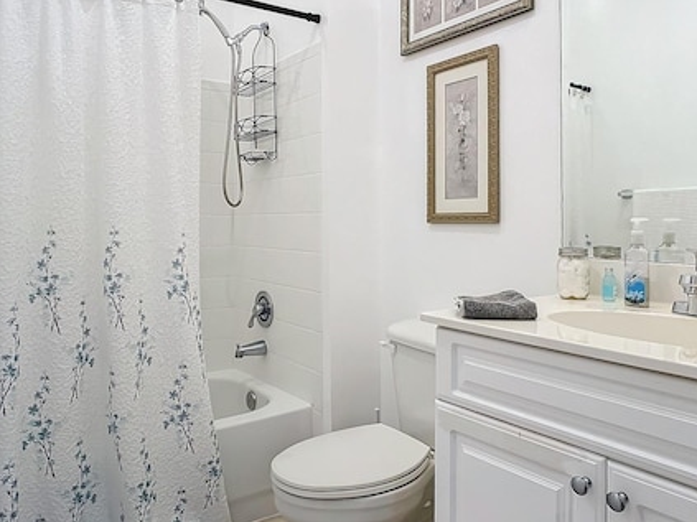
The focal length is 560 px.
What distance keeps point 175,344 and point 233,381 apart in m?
0.75

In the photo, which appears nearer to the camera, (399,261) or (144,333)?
(144,333)

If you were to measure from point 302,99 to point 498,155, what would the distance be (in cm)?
84

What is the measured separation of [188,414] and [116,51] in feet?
3.82

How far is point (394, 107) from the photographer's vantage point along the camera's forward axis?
6.77 feet

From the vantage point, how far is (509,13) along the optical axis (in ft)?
5.31

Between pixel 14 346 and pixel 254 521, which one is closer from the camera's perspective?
pixel 14 346

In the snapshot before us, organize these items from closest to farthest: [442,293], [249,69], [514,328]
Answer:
[514,328], [442,293], [249,69]

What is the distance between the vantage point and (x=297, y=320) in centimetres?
222

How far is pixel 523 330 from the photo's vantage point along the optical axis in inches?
41.4

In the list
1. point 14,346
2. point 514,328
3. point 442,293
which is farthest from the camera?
point 442,293

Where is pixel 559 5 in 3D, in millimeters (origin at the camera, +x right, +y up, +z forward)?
(575, 700, 1513)

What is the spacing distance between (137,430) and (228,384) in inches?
31.0

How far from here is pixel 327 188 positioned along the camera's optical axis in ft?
6.66

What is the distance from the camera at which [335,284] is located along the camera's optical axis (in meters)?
2.05

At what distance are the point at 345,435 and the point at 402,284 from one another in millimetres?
591

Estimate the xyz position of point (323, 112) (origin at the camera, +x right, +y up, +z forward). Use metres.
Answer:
(-0.09, 0.54, 2.02)

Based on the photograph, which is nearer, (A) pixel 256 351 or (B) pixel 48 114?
(B) pixel 48 114

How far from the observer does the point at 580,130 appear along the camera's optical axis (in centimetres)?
150

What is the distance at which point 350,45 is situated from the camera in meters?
2.05

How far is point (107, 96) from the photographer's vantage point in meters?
1.64

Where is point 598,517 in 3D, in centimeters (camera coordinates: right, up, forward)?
(41, -42, 95)

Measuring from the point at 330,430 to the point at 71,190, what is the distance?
1200 mm
